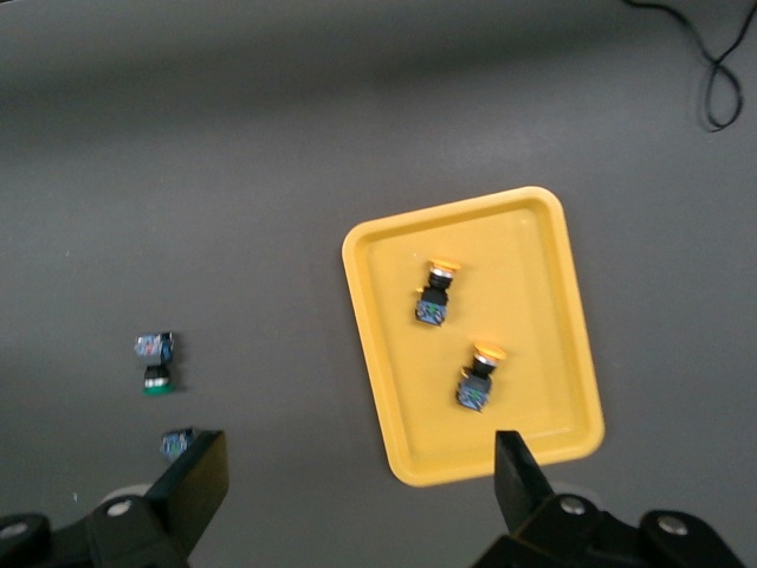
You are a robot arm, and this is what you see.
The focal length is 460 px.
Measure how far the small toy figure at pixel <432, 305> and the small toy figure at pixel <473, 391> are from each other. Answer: I'd say 11.5 centimeters.
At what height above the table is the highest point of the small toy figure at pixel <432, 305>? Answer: Its top is 3.8 centimeters up.
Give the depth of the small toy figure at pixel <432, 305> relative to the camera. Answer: Its depth is about 54.5 centimeters.
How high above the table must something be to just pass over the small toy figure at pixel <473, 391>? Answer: It reaches 3.7 centimeters.
